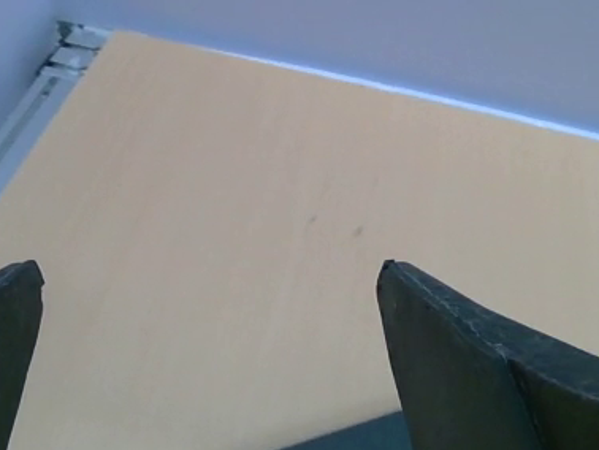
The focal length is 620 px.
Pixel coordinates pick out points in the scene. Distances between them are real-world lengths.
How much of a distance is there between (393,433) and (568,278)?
18.9 centimetres

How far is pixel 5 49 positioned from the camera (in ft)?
1.592

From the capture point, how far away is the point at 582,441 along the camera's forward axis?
0.068m

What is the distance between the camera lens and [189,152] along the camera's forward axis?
46.8cm

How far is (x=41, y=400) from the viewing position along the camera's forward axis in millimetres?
340

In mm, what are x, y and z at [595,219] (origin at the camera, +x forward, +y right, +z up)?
(485, 218, 5)

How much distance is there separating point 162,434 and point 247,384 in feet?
0.187

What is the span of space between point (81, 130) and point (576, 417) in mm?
454

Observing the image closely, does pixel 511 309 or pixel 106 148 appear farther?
pixel 106 148

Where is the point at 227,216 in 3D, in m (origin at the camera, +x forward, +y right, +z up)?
(0.438, -0.052, 0.006)

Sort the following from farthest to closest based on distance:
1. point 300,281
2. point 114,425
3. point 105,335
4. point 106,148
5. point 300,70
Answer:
point 300,70, point 106,148, point 300,281, point 105,335, point 114,425

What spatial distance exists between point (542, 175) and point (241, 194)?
0.239 meters

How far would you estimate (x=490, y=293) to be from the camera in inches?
16.91

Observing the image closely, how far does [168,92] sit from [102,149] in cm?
8.2

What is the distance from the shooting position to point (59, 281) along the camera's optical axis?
0.386m

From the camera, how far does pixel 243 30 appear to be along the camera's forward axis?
1.751 feet

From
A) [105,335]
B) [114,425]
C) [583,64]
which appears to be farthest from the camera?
[583,64]

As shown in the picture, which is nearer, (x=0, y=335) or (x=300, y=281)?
(x=0, y=335)

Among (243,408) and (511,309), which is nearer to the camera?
(243,408)

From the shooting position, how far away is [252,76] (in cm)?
53.1

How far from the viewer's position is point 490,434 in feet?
0.300

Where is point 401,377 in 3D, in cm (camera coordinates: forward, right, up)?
(13.7, 2.2, -3.3)

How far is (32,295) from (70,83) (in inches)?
16.68
